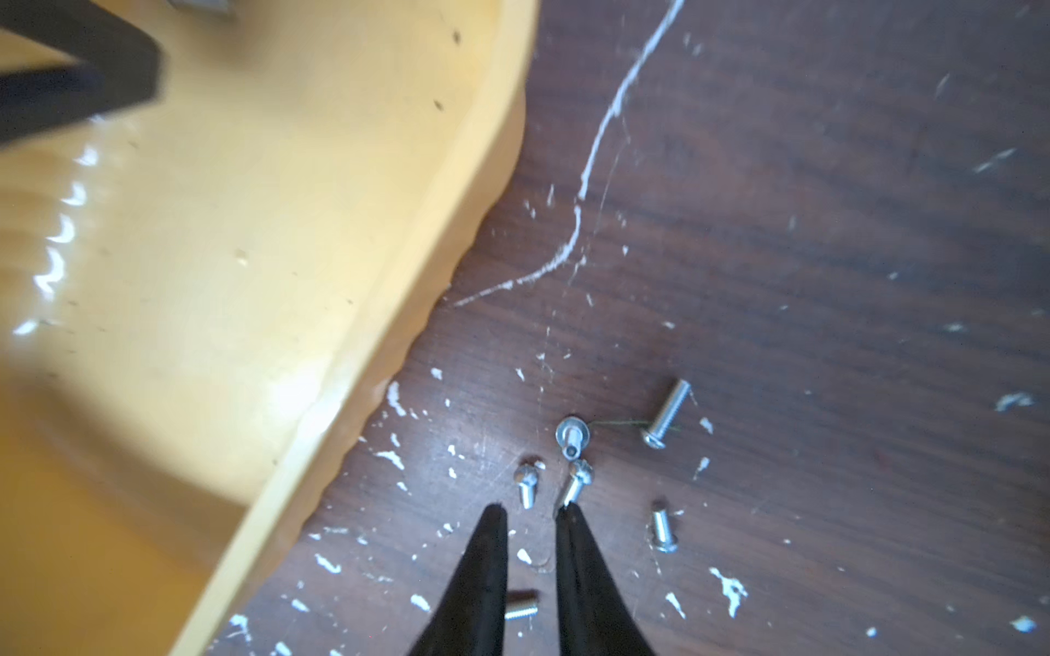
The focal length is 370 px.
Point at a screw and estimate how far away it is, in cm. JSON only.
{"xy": [651, 433], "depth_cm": 12.3}
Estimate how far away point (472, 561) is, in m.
0.08
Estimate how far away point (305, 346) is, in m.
0.14
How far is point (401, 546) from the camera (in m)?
0.14
